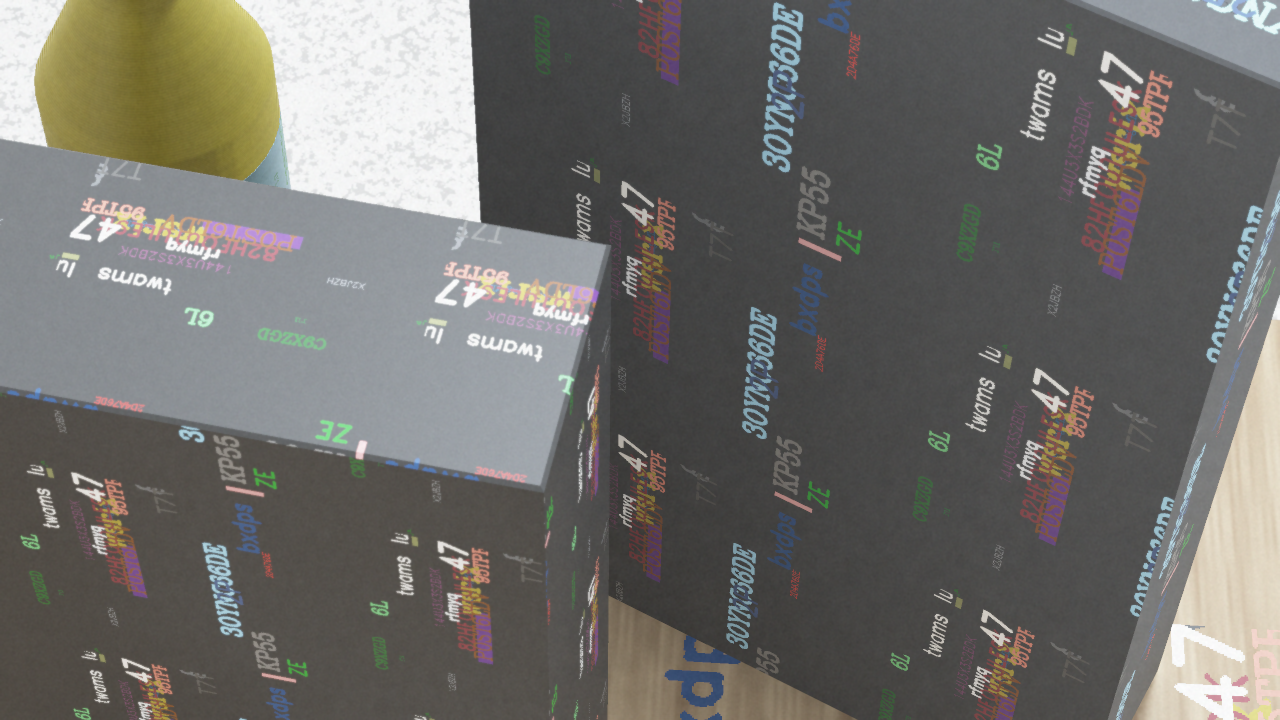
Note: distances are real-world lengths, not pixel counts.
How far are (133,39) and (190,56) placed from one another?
0.015m

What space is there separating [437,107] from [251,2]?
152 mm

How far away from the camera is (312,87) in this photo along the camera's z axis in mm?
1837

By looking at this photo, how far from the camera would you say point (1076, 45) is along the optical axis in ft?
1.810

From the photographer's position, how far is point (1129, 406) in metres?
0.627

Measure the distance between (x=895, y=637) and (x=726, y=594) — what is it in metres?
0.053

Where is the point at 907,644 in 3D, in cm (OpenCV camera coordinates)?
(6.9, 7.4, 75.1)

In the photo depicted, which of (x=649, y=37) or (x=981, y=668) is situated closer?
(x=649, y=37)

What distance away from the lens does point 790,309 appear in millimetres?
666

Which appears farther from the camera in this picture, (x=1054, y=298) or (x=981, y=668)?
(x=981, y=668)

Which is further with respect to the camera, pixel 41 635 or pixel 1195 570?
pixel 1195 570

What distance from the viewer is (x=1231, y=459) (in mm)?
848

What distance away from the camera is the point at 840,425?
69.1 centimetres

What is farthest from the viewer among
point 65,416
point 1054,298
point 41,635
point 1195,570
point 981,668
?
point 1195,570

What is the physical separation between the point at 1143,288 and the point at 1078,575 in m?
0.112

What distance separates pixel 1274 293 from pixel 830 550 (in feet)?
0.469

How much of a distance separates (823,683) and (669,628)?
49 mm

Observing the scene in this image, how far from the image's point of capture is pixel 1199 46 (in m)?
0.537

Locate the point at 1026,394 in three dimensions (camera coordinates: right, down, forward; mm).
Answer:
(86, 8, 643)

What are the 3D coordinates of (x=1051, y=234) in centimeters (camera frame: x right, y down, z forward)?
(8.5, -2.6, 59.7)

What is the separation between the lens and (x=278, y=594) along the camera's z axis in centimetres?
53.9

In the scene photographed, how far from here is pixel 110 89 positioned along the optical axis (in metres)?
0.726

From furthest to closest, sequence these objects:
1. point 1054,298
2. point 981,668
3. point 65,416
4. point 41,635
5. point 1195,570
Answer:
1. point 1195,570
2. point 981,668
3. point 1054,298
4. point 41,635
5. point 65,416
